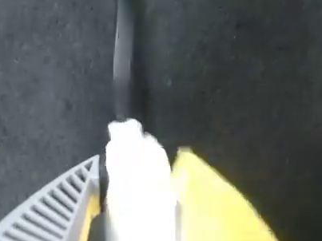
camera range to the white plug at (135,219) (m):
0.111
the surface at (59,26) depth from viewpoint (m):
0.131
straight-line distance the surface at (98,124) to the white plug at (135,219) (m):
0.042
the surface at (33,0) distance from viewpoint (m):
0.129
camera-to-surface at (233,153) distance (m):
0.148
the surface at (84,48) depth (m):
0.134
